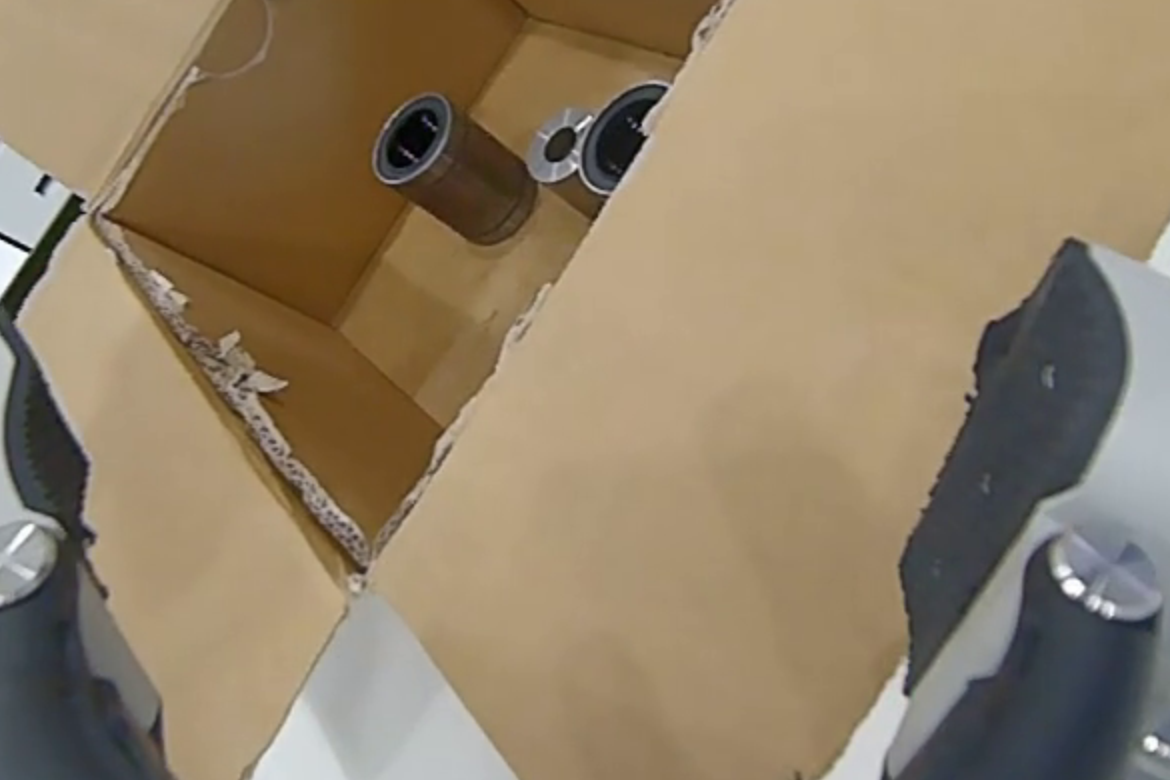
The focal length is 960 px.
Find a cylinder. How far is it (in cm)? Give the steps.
Position in the image: (433, 149)
Edge pixels: (389, 121), (524, 221)
Size in the image = √((524 − 389)² + (221 − 121)²) = 168 px
Physical size ≈ 8.3 cm
Distance = focal length × physical size ÷ size in the image = 960 × 8.3 ÷ 168 = 47.4 cm
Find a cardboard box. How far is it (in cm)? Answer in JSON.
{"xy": [629, 457], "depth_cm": 20.4}
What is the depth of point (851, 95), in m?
0.207
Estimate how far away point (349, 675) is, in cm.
44.9
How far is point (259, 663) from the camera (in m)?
0.248
